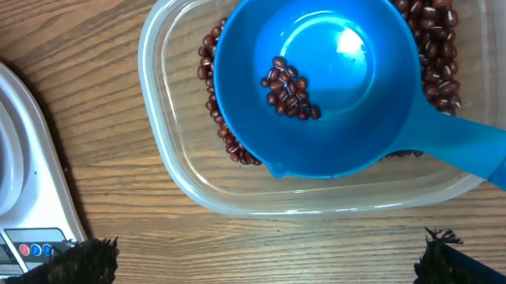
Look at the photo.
Do you know how far the fingertips are from the scale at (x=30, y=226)? A rough figure will do.
=> 28 cm.
How far does the blue scoop sit to either side of the jaws? A rough figure will do.
=> Right: 2 cm.
Can you confirm the jaws are lined up with the bowl at (x=200, y=177) to within 3 cm?
=> No.
The blue scoop: how far above or below the gripper axis, as the wrist camera sees it? A rough figure will do.
=> Up: 6 cm.
how far in front of the tool tip is the bowl at (x=200, y=177), along the approach
A rough figure will do.
=> 7 cm.
How far forward until the jaws are level with the blue scoop? A rough figure will do.
=> 10 cm.
